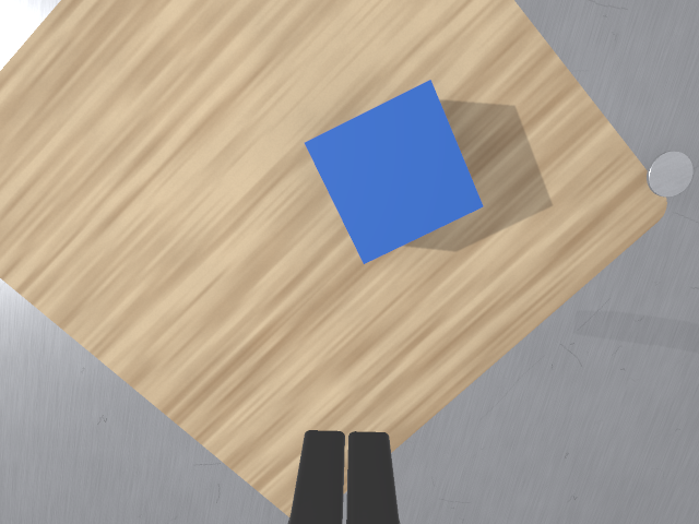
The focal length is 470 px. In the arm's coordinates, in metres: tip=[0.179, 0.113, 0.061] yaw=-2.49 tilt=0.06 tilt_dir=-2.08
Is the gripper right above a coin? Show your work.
Coin: pixel (670, 174)
Spot straight below the gripper: (336, 293)
Offset right in the image ≈ 0.161 m
Offset up in the image ≈ 0.064 m
Image right, in the arm's axes = (cos(yaw), sin(yaw)) = (cos(-2.49), sin(-2.49)) = (-0.795, -0.606)
Image up, in the arm's axes = (-sin(yaw), cos(yaw)) = (0.606, -0.795)
Move = offset right * image right + offset up * image up = 0.161 * (-0.795, -0.606) + 0.064 * (0.606, -0.795) = (-0.089, -0.148) m
Target = tip + move = (0.179, 0.113) + (-0.089, -0.148) = (0.090, -0.035) m
Distance to move = sqrt((-0.089)^2 + (-0.148)^2) = 0.173 m
Lined up (within 0.02 m)? 0.173 >= 0.02, so no
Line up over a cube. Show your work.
Cube: pixel (395, 173)
Spot straight below the gripper: (336, 293)
Offset right in the image ≈ 0.020 m
Offset up in the image ≈ 0.062 m
Image right, in the arm's axes = (cos(yaw), sin(yaw)) = (cos(-2.49), sin(-2.49)) = (-0.795, -0.606)
Image up, in the arm's axes = (-sin(yaw), cos(yaw)) = (0.606, -0.795)
Move = offset right * image right + offset up * image up = 0.020 * (-0.795, -0.606) + 0.062 * (0.606, -0.795) = (0.022, -0.061) m
Target = tip + move = (0.179, 0.113) + (0.022, -0.061) = (0.201, 0.052) m
Distance to move = sqrt(0.022^2 + (-0.061)^2) = 0.065 m
Lined up before the move (within 0.02 m)? 0.065 >= 0.02, so no
